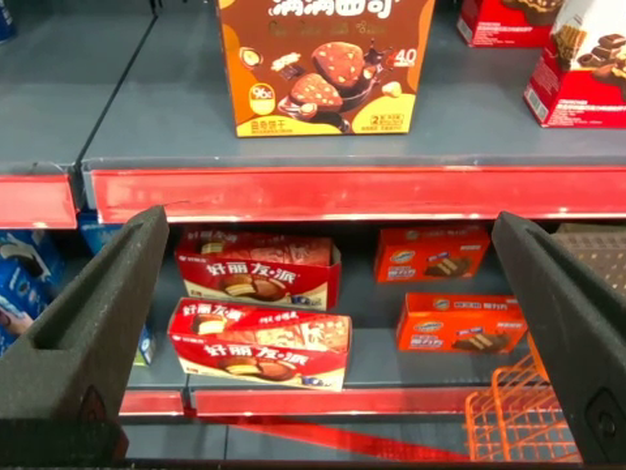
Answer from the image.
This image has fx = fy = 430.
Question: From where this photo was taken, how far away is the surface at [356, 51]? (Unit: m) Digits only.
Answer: 0.272

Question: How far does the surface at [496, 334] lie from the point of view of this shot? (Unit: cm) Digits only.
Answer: 60.8

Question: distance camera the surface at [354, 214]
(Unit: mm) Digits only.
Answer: 310

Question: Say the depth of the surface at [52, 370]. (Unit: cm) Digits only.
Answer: 6.7

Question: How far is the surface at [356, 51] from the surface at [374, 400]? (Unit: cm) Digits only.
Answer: 48.7

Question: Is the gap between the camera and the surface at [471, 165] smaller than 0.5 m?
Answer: yes

